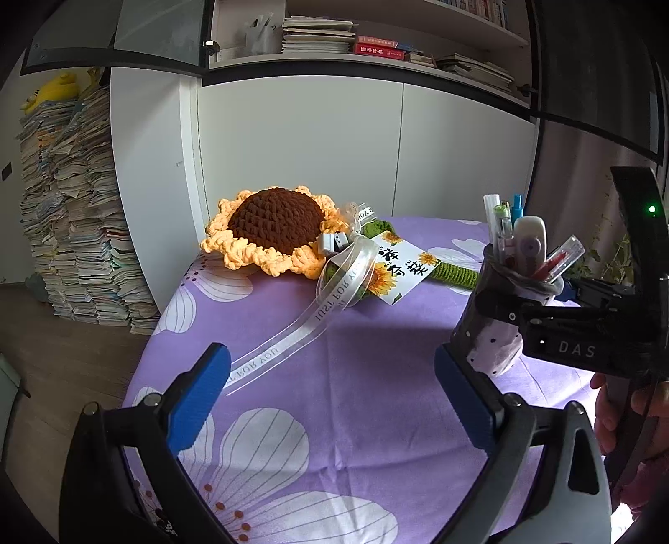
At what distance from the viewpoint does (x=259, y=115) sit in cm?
51.8

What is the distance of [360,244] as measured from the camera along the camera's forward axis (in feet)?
0.868

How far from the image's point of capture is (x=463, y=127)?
585mm

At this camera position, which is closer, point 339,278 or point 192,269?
point 339,278

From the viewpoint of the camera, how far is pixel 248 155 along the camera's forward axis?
0.571 m

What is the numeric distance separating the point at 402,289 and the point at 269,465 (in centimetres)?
20.7

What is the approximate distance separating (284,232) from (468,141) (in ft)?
2.115

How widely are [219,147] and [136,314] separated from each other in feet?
2.491

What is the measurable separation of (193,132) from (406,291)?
24.00 inches

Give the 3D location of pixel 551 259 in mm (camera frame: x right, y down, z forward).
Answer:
(145, -9, 127)

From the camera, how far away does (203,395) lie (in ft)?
0.264

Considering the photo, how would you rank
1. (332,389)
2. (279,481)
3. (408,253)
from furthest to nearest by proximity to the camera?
(408,253) → (332,389) → (279,481)

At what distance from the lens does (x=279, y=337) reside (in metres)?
0.232

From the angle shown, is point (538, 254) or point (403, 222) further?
point (403, 222)

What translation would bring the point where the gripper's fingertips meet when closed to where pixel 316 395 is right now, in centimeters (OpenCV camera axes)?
(-1.5, 6.0, 5.2)

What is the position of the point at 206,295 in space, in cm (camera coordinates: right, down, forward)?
(-15.4, 2.7, 27.8)

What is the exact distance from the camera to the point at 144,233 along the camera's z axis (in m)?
0.571

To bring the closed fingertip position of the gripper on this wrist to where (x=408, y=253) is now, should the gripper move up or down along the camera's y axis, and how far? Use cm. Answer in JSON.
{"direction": "up", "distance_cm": 5.9}

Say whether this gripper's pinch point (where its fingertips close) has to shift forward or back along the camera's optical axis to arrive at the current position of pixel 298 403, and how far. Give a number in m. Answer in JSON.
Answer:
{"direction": "forward", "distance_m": 0.045}

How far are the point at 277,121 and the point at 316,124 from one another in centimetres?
9.7

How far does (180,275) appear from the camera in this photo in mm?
663

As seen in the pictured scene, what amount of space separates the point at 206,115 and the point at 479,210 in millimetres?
862

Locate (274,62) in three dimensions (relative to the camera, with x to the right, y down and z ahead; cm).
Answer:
(-15.0, -52.0, 46.1)

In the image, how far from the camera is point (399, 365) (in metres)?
0.209

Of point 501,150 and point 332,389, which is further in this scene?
point 501,150

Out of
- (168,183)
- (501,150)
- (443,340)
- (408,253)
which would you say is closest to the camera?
(443,340)

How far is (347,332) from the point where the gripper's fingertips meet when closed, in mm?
114
